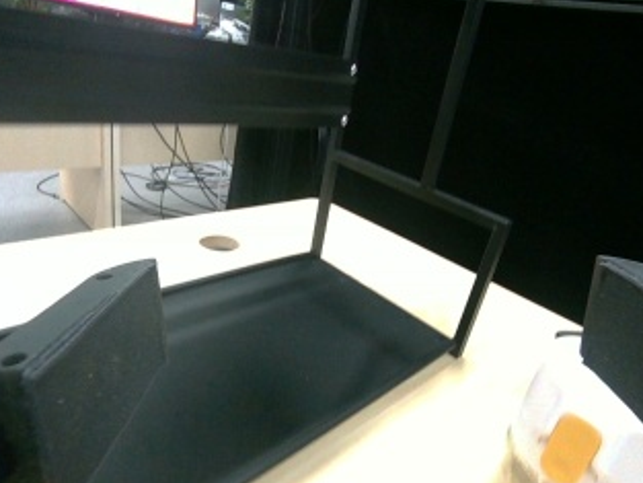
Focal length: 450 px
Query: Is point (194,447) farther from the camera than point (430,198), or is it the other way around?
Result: point (430,198)
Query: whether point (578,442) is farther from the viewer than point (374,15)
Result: No
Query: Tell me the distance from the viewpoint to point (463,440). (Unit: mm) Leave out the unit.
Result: 312
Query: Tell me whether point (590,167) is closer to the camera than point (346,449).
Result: No
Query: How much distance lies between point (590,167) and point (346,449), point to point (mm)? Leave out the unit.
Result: 986
